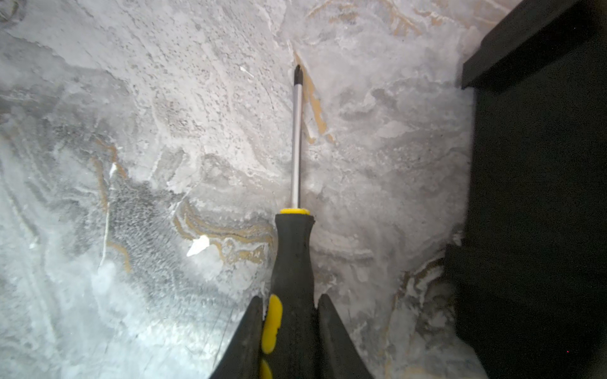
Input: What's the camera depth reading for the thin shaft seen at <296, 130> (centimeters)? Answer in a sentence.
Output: From the viewpoint of this photo, the thin shaft seen at <296, 130> is 11.3 cm away.
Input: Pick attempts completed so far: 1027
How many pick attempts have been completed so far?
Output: 1027 pick attempts
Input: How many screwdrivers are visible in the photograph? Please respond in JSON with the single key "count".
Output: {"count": 1}
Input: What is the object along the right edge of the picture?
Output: A black, box-like object
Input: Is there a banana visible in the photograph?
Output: No, there is not.
